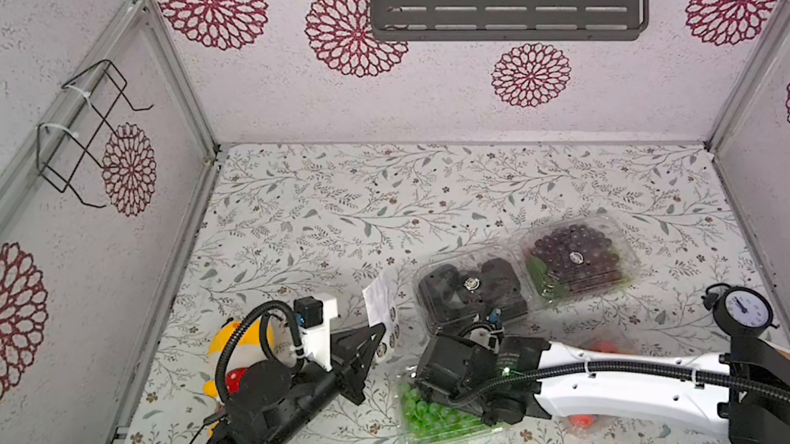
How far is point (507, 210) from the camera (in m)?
1.126
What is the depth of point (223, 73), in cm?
112.0
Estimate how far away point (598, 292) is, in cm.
96.8
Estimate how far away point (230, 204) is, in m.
1.131
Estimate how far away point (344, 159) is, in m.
1.217
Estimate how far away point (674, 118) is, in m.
1.239
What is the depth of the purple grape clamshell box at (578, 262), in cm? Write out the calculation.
Actual size: about 16.1 cm
Edges: (578, 219), (578, 305)
Apparent size = 305 - 219 = 86 px
Focal length: about 530 px
Distance from the camera = focal length * actual size / apparent size = 530 * 16.1 / 86 = 99.2 cm
